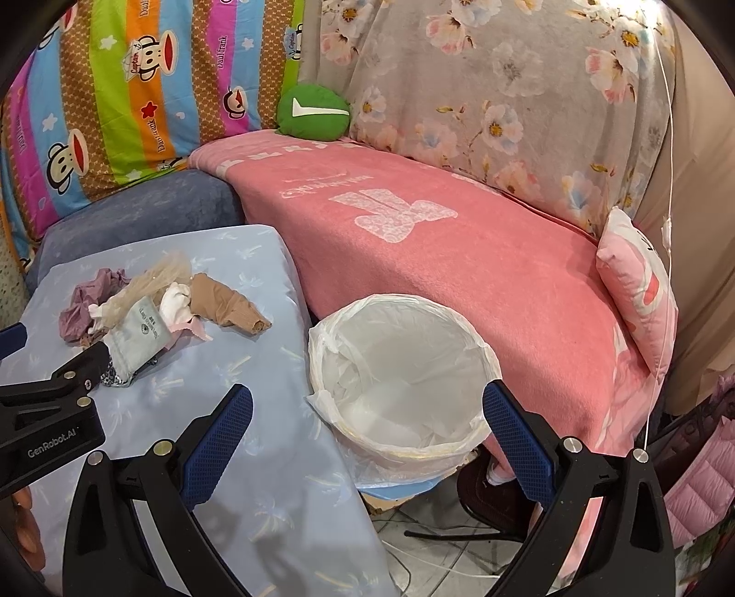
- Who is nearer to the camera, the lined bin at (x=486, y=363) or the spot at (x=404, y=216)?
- Looks like the lined bin at (x=486, y=363).
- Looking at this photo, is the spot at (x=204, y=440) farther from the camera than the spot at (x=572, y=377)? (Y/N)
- N
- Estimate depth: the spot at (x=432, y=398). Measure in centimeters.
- About 48.3 cm.
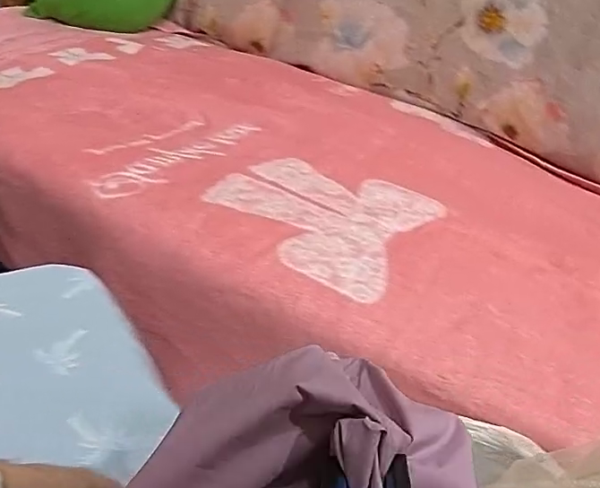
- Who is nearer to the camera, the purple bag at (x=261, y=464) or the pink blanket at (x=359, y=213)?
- Looks like the purple bag.
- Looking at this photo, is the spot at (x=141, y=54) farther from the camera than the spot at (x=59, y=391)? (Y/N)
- Y
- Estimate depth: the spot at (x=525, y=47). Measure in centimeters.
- About 88.7 cm.
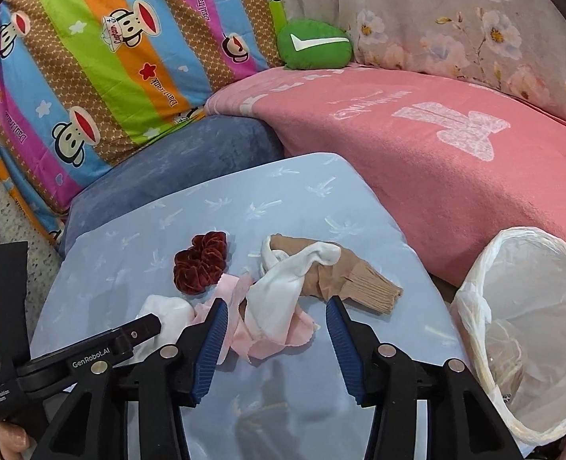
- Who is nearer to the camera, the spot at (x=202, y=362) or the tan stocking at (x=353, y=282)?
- Looks like the spot at (x=202, y=362).
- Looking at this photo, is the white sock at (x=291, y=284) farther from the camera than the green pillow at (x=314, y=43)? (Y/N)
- N
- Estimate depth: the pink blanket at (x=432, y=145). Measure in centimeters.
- About 31.1 cm.
